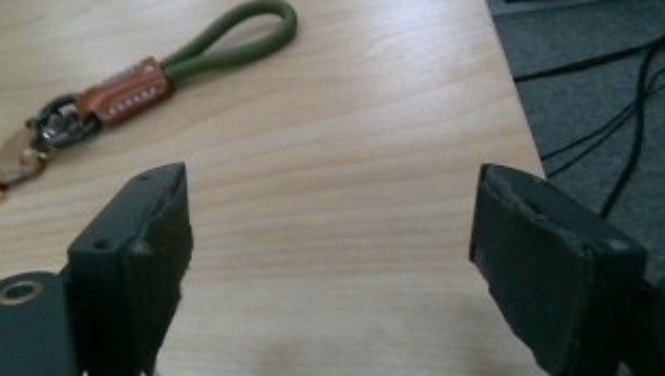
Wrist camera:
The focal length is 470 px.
How far is the spot at pixel x=379, y=211 located from the spot at pixel x=50, y=151 (inches)? A rough figure will do. Say it as you would aloud.
five inches
Camera distance of the spot at pixel x=108, y=153 (inches)? A rough figure will do. Say it as you would aloud.
seven inches
The spot at pixel x=203, y=108 or the spot at pixel x=455, y=142: which one is farther away from the camera?
the spot at pixel x=203, y=108
If I'm looking through this camera, how far away is the spot at pixel x=50, y=151 (inches)? A rough figure will do. Say it as you would aloud.
seven inches
Tell me the distance between the spot at pixel x=203, y=108 and the spot at pixel x=181, y=372. Answer in inches. A rough figure will do. Say it as you would aloud.
four inches
What's the distance from my viewpoint to the spot at pixel x=181, y=372 (inches)? A rough figure will do. Say it as you would aloud.
five inches
Distance between the spot at pixel x=455, y=142 and the spot at pixel x=108, y=153 please
Answer in inches. A rough figure will do. Say it as you would aloud.
five inches
